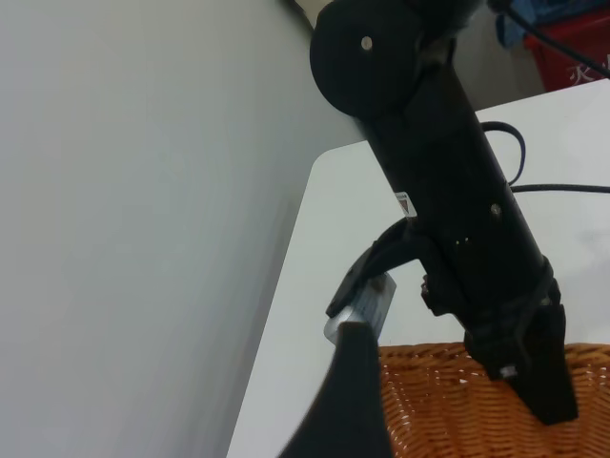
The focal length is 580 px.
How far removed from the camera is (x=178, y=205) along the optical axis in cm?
67.4

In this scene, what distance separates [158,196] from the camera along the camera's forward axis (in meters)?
0.65

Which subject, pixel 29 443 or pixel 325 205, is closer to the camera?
pixel 29 443

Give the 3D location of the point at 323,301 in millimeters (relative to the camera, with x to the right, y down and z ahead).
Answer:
(15, 81, 716)

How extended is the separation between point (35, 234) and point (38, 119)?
0.10 m

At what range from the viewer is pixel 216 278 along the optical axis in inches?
28.79

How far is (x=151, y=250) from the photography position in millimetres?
631

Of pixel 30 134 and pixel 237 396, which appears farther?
pixel 237 396

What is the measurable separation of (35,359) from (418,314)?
381 mm

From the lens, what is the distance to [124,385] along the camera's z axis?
23.12 inches

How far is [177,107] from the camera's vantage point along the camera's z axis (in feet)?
2.23

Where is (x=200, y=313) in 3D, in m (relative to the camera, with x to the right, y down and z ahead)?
(-0.133, 0.093, 0.701)

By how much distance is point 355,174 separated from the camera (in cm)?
82.5

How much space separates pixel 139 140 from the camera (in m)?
0.62

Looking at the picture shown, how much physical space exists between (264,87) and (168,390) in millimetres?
447

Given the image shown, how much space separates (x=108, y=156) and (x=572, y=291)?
476 millimetres
